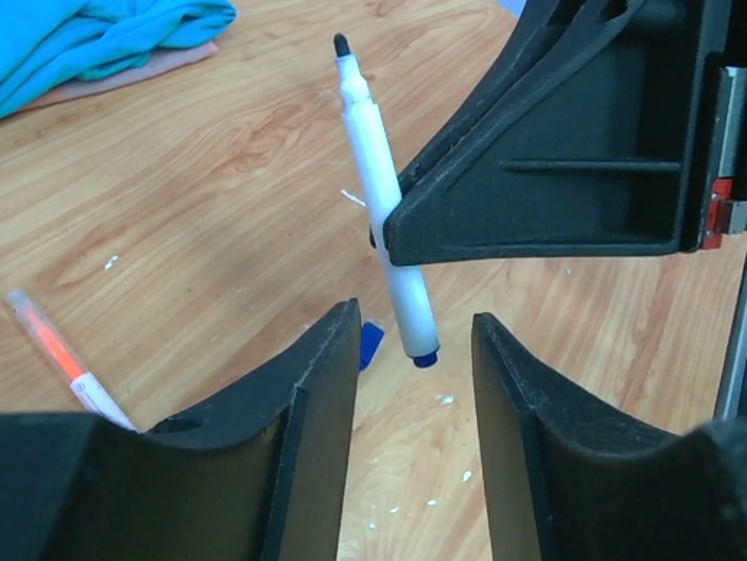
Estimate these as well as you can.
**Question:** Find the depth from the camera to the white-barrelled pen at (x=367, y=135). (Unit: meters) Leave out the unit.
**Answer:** 0.131

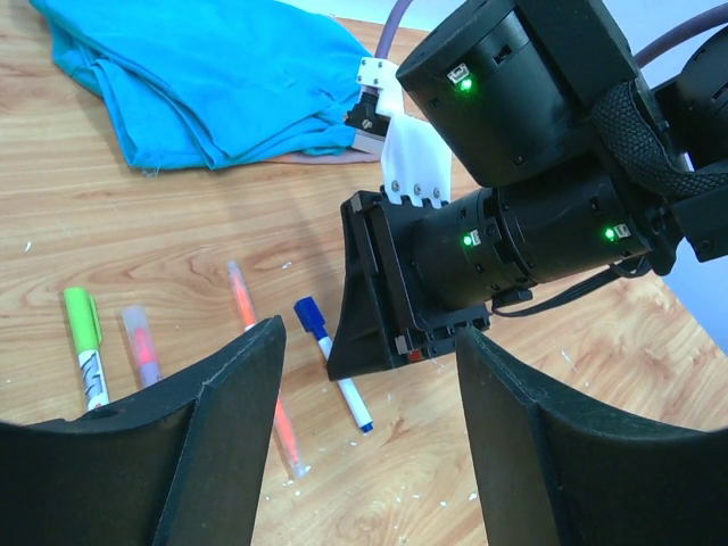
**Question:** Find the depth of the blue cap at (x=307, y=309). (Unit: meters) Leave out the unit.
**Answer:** 0.322

